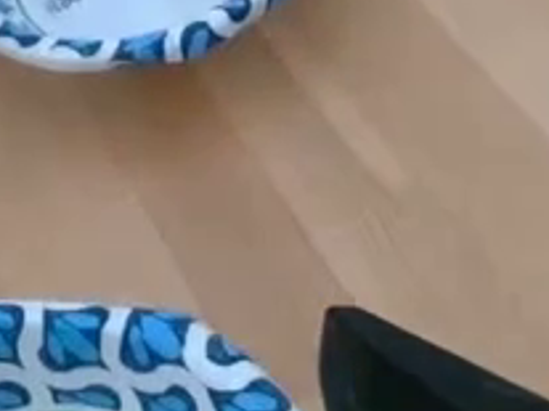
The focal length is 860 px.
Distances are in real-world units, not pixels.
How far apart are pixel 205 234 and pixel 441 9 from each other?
0.14 m

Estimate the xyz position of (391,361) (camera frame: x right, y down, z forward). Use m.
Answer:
(0.011, 0.016, 0.094)

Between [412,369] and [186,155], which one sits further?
[186,155]

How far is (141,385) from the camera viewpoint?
260 mm

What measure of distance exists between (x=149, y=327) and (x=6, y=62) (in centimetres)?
19.0

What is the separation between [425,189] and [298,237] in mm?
49

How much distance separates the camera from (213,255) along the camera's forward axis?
13.13 inches

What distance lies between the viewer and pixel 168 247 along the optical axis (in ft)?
1.10

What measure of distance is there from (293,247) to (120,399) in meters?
0.10

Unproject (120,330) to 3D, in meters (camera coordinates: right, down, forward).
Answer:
(-0.045, 0.037, 0.254)

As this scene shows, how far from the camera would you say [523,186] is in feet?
1.12

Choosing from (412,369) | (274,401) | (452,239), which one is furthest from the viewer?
(452,239)

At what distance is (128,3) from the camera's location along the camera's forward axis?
39.3cm

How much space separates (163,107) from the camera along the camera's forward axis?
1.210 feet

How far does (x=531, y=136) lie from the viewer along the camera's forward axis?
1.151ft

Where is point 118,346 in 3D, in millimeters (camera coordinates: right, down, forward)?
(-47, 42, 256)

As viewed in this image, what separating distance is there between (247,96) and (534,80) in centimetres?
10.7

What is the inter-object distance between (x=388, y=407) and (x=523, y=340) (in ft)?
0.76

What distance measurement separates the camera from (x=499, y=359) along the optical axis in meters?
0.31

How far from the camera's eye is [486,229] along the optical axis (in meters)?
0.33

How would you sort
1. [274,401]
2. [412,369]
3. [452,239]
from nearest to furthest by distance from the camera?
[412,369], [274,401], [452,239]

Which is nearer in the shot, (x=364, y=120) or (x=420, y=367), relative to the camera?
(x=420, y=367)
